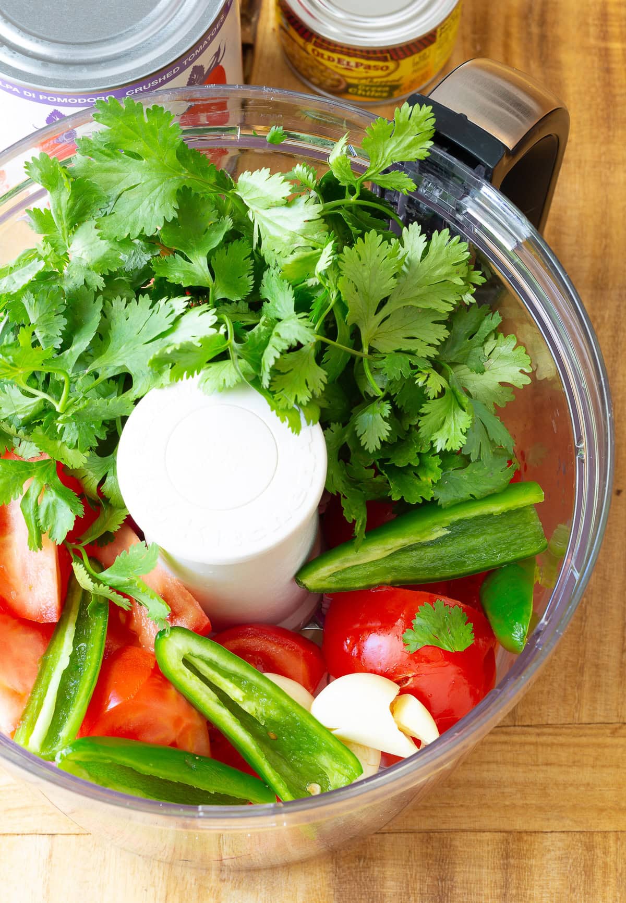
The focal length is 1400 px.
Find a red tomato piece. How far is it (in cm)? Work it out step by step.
Pixel: (387, 655)
Opposite edges: (328, 611), (492, 687)
Span in the image = sqrt((492 - 328)**2 + (687 - 611)**2) = 181 px
Real span ~ 5.7 cm
Depth = focal length * real span / span in the image = 1400 * 5.7 / 181 = 44.1 cm
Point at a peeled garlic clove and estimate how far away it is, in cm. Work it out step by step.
Pixel: (362, 712)
Opposite edges: (324, 687), (417, 749)
Span in the image = sqrt((417 - 324)**2 + (749 - 687)**2) = 112 px
Real span ~ 3.4 cm
Depth = focal length * real span / span in the image = 1400 * 3.4 / 112 = 42.5 cm
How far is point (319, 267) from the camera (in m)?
0.409
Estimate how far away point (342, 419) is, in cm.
44.3
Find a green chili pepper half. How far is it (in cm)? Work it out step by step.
Pixel: (434, 544)
Opposite edges: (297, 580), (538, 516)
Span in the image = sqrt((538 - 297)**2 + (580 - 516)**2) = 249 px
Real span ~ 7.9 cm
Depth = focal length * real span / span in the image = 1400 * 7.9 / 249 = 44.4 cm
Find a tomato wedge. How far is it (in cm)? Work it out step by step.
Pixel: (143, 705)
Opposite edges: (98, 678), (209, 746)
Span in the image = sqrt((209 - 98)**2 + (746 - 678)**2) = 130 px
Real span ~ 4.0 cm
Depth = focal length * real span / span in the image = 1400 * 4.0 / 130 = 43.1 cm
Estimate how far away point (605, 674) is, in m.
0.487
